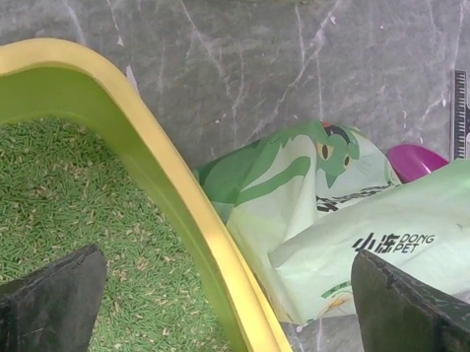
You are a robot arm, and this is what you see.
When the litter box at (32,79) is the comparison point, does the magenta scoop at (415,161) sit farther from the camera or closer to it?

farther

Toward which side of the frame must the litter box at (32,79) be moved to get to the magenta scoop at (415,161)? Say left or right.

right

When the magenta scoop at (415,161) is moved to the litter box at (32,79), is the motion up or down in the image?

up

